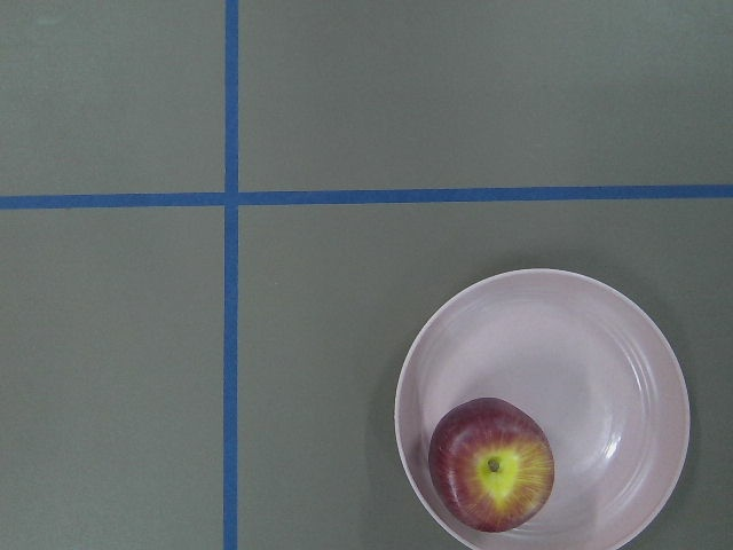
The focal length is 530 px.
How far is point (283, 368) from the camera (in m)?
0.390
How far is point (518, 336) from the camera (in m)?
0.385
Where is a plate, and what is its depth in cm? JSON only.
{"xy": [553, 343], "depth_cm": 38.4}
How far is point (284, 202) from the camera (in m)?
0.398
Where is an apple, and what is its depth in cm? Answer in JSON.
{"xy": [489, 457], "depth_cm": 31.8}
